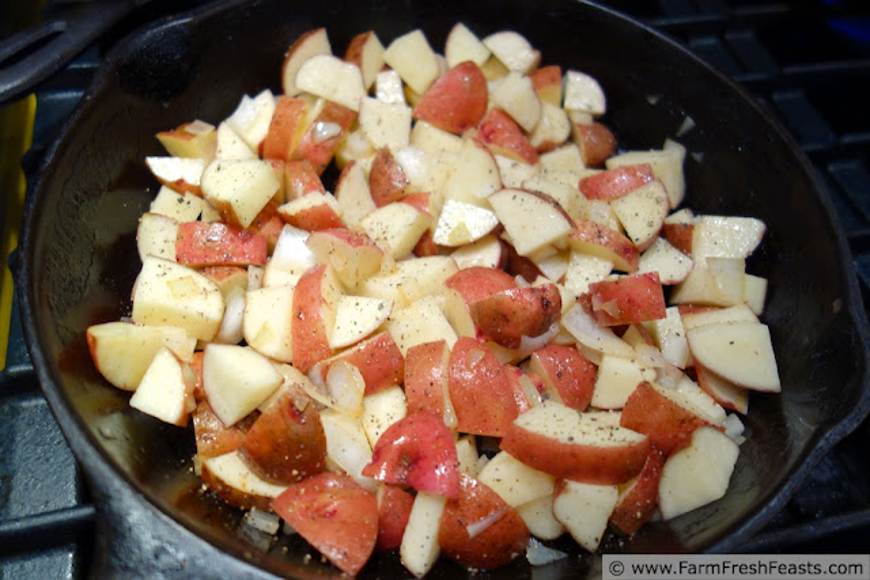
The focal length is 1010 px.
What would a ruler say the diced red potato at (x=575, y=446) is, lengthwise? Answer: ~0.047 m
How far does the camera sit from the diced red potato at (x=575, y=446)? Answer: ~0.331 m
